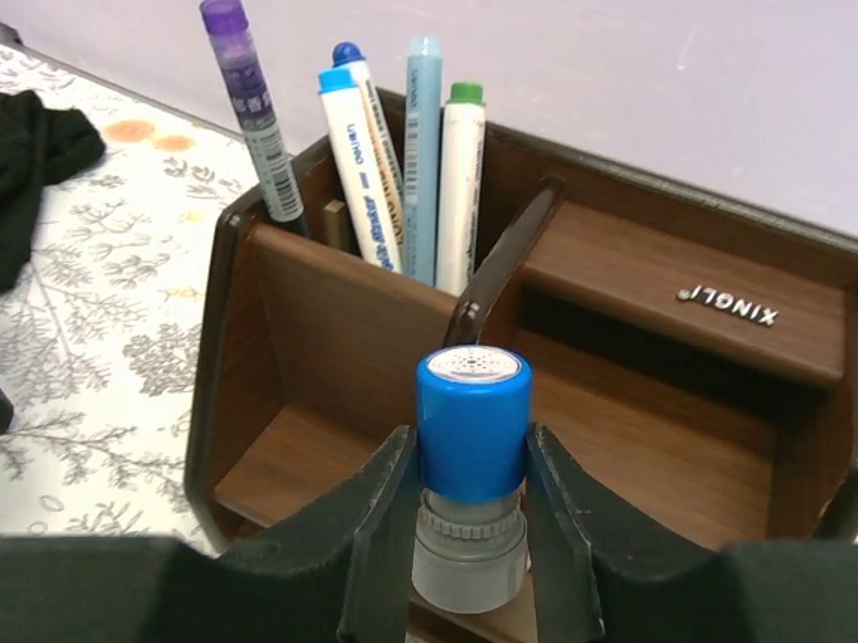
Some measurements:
How long do you think the blue cylinder @ (472, 387) is? -> Around 3.7 centimeters.
Give your best guess for how wide the blue cylinder @ (472, 387) is. -> Around 2.6 centimeters.
Depth check: which is nearer the camera, the blue cylinder @ (472, 387) or the blue cap @ (346, 52)? -> The blue cylinder.
